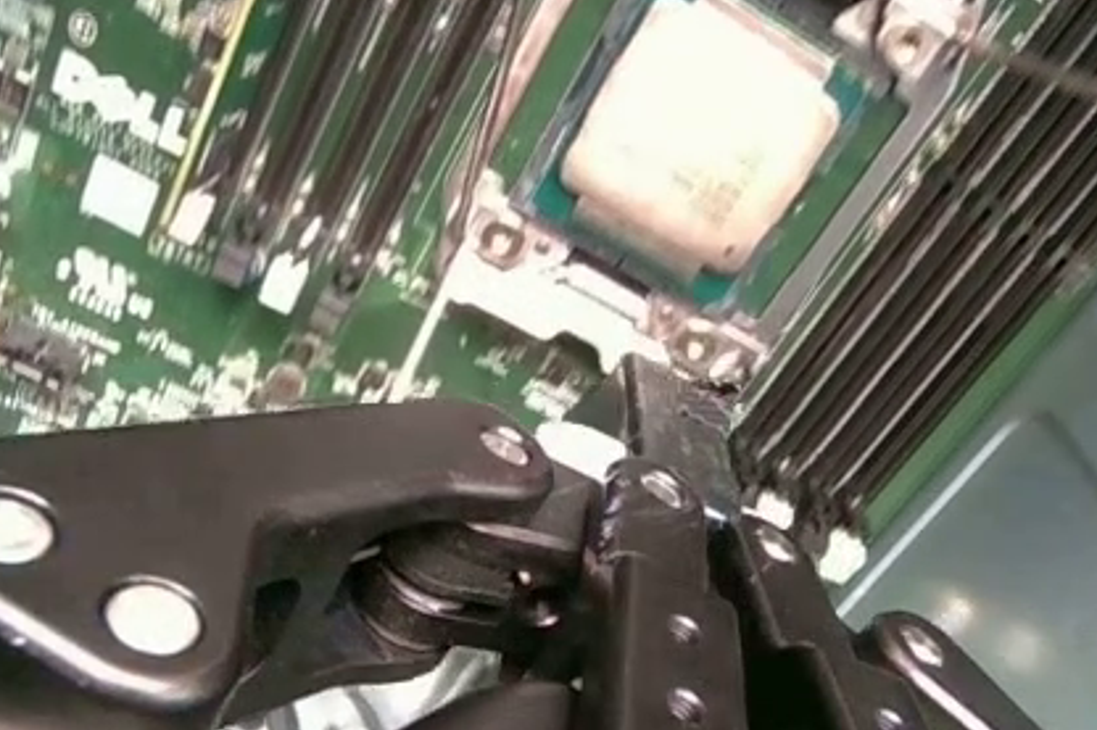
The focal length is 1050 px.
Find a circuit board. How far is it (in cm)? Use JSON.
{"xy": [257, 130], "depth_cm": 20.0}
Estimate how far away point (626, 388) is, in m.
0.156
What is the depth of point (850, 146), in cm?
20.5
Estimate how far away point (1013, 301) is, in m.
0.220
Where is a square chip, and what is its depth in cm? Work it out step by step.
Pixel: (708, 130)
Edges: (635, 243), (772, 24)
Size in the image = sqrt((772 - 635)^2 + (243 - 24)^2) = 258 px
Real size: about 4.7 cm
Distance = focal length * real size / size in the image = 1050 * 4.7 / 258 = 19.1 cm
